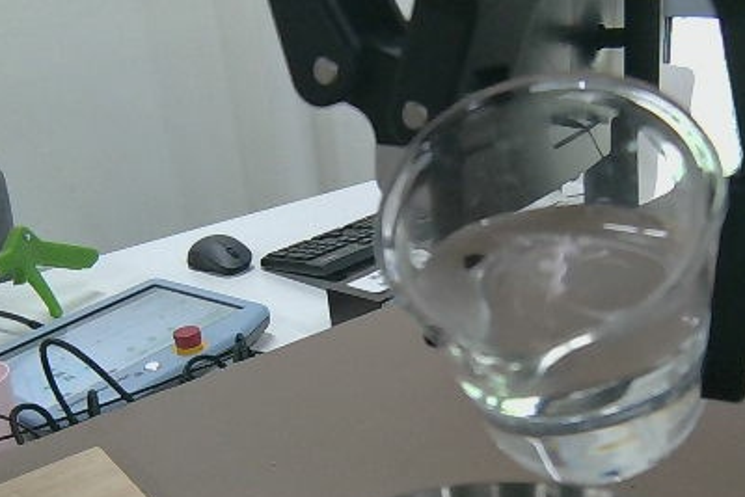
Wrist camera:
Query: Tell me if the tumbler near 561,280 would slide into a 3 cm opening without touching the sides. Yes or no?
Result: no
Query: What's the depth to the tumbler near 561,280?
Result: 0.144 m
